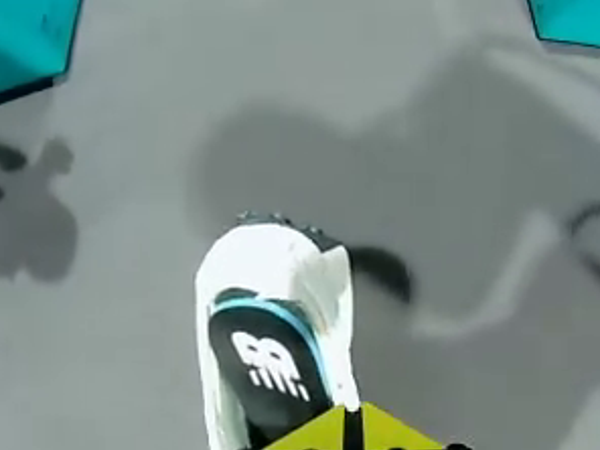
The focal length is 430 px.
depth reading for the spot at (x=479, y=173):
29.3 centimeters
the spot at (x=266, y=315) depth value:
19.8 centimeters
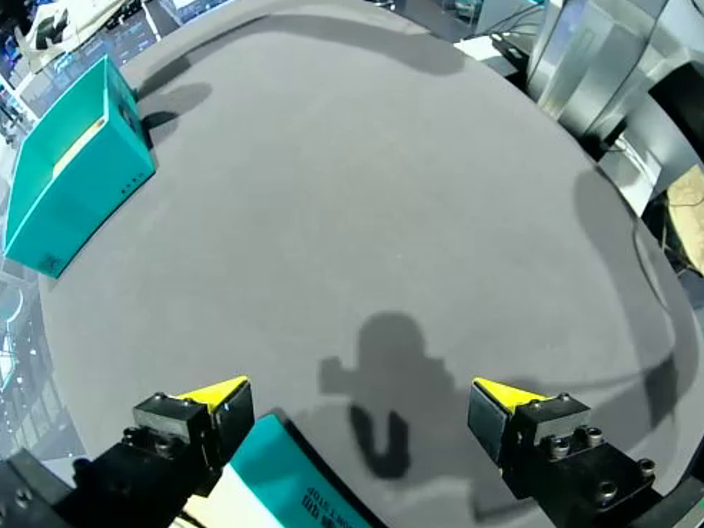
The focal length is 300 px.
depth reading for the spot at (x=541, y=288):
31.9 centimeters
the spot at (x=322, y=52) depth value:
47.6 centimeters
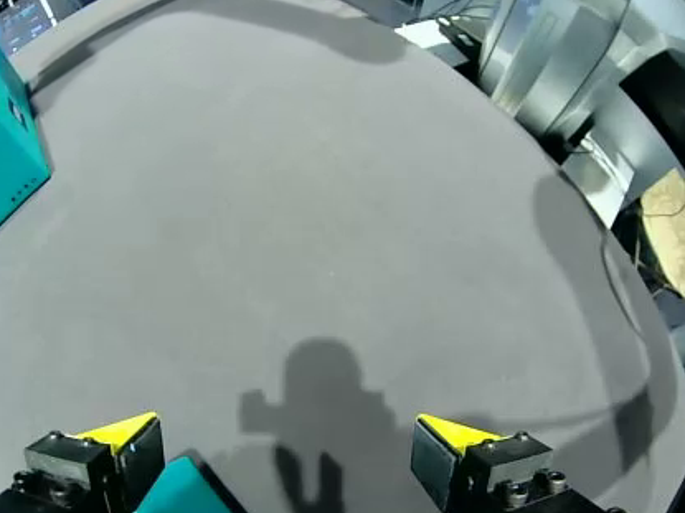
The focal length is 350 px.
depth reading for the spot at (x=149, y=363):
28.6 centimeters
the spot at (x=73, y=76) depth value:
43.4 centimeters
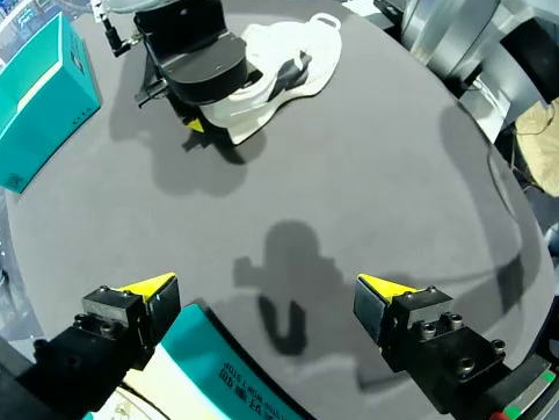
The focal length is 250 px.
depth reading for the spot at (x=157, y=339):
8.2 centimeters
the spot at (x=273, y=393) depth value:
26.8 centimeters
